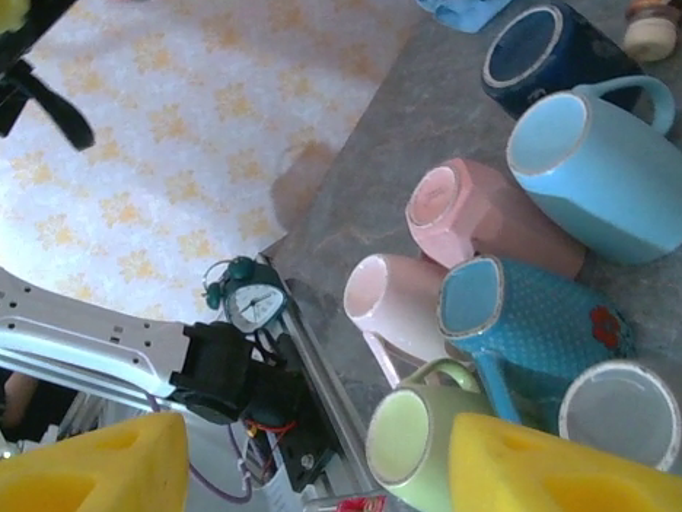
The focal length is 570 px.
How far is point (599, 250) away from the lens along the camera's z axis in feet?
1.247

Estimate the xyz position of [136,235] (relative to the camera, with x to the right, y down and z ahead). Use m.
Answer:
(-0.301, -0.030, 0.823)

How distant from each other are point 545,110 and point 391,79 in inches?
17.94

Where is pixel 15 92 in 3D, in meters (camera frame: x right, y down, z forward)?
(-0.130, -0.065, 0.218)

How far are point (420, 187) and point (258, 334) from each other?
1.387 ft

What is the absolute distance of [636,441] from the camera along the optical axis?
0.767ft

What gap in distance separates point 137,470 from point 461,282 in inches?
11.53

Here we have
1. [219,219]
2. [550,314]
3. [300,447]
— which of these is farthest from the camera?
[219,219]

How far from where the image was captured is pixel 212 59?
2.475ft

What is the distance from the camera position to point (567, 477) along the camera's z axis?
0.238 ft

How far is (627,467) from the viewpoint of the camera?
74 mm

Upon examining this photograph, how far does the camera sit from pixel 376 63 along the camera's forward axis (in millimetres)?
832

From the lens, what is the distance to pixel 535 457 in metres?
0.077

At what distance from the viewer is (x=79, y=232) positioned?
79.3 cm

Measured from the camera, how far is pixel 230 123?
2.625 feet

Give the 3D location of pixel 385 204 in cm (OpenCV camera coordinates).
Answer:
(5.0, -5.9, 65.6)

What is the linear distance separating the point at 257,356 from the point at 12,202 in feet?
1.286

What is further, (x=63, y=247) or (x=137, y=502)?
(x=63, y=247)

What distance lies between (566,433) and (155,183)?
2.226 feet

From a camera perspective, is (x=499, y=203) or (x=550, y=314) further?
(x=499, y=203)

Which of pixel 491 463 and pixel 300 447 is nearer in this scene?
pixel 491 463

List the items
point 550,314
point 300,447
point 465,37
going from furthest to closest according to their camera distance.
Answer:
1. point 465,37
2. point 300,447
3. point 550,314

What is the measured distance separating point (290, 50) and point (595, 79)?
484 mm
